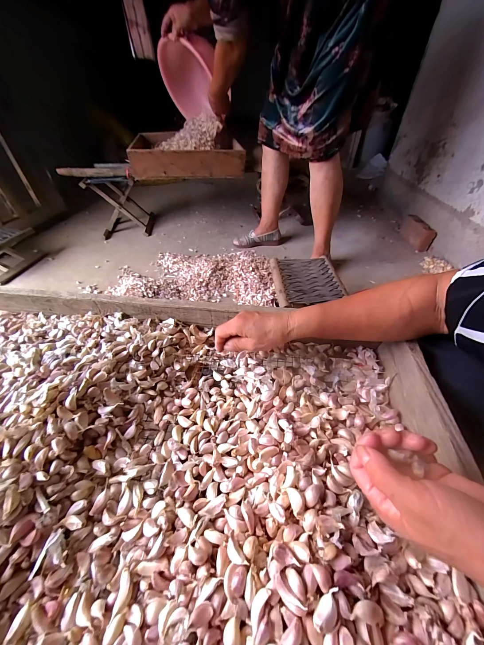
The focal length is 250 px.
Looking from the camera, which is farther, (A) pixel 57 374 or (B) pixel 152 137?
(B) pixel 152 137

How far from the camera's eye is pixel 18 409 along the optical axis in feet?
0.967

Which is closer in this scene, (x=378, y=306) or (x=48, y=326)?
(x=378, y=306)

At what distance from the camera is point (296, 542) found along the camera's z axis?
0.705ft

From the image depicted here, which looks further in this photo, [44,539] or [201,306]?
[201,306]

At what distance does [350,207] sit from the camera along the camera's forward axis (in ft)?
6.089

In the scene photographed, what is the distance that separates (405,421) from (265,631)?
257 mm

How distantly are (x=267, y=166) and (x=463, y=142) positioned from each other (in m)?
0.923

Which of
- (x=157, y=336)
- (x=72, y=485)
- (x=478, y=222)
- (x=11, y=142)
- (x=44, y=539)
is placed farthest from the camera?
(x=11, y=142)

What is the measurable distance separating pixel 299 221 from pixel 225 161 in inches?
25.46

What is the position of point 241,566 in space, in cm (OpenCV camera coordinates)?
(-0.1, 20.6, 21.0)

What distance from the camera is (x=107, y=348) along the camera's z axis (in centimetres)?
37.0

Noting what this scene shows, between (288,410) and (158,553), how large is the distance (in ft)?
0.642

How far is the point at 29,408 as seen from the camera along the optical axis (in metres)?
0.298

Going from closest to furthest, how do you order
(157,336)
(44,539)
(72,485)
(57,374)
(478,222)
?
(44,539)
(72,485)
(57,374)
(157,336)
(478,222)

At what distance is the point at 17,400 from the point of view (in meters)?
0.297

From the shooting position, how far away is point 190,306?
40.9cm

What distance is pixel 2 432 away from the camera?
0.271 meters

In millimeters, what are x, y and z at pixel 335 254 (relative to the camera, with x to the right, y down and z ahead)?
(488, -352, 1299)

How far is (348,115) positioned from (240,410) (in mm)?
1047

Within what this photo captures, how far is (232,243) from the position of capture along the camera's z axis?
4.539ft

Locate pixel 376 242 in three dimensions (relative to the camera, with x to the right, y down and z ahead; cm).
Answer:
(79.0, -46.9, 146.0)

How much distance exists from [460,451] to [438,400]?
0.054m
